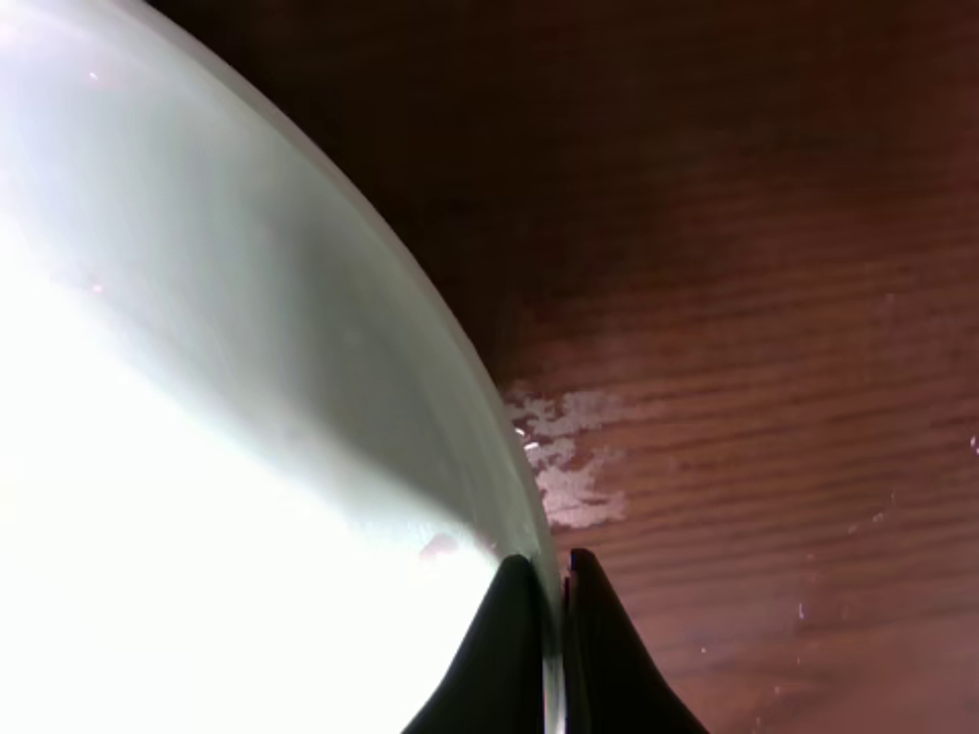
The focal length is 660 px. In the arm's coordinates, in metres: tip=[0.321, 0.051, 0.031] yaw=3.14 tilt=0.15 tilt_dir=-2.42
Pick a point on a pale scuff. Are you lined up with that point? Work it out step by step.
Pale scuff: at (570, 441)
Going straight down, the gripper lands at: (508, 466)
Gap right in the image ≈ 0.012 m
Gap up in the image ≈ 0.006 m
Image right, in the arm's axes = (cos(yaw), sin(yaw)) = (cos(3.14), sin(3.14)) = (-1.000, 0.002)
Image up, in the arm's axes = (-sin(yaw), cos(yaw)) = (-0.002, -1.000)
Move = gap right · image right + gap up · image up = 0.012 · (-1.000, 0.002) + 0.006 · (-0.002, -1.000) = (-0.012, -0.006) m
Target = tip + move = (0.321, 0.051) + (-0.012, -0.006) = (0.309, 0.045) m
Length of the move = √((-0.012)² + (-0.006)²) = 0.013 m
Lined up (within 0.02 m)? 0.013 < 0.02, so yes
